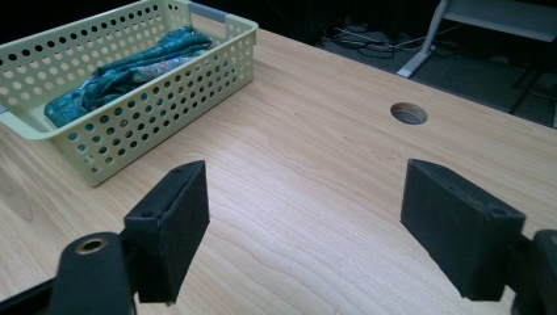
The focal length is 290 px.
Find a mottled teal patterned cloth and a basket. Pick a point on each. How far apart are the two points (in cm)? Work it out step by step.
Mottled teal patterned cloth: pixel (122, 75), depth ≈ 28.9 cm
Basket: pixel (49, 62), depth ≈ 37.9 cm
Offset in the image plane ≈ 15.4 cm
Depth offset = 37.9 − 28.9 = 9.0 cm
Distance = √(offset in the image plane² + depth offset²) = √(15.4² + 9.0²) = 17.8 cm
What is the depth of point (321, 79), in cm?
45.2
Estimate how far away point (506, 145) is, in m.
0.356
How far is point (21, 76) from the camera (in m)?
0.361
